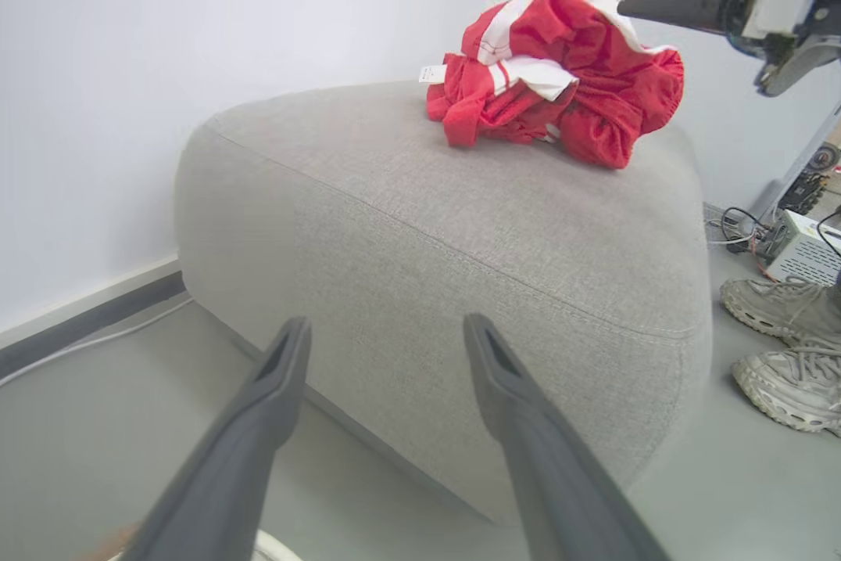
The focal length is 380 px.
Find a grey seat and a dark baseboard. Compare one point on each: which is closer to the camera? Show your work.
Grey seat: pixel (481, 235), depth ≈ 28.2 cm
Dark baseboard: pixel (35, 344), depth ≈ 48.5 cm
Compare the depths: 28.2 < 48.5
Closer: grey seat
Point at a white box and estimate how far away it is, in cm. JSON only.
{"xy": [799, 247], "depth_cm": 91.8}
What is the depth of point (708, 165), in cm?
109.8
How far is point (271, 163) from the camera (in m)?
0.344
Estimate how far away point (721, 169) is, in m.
1.099
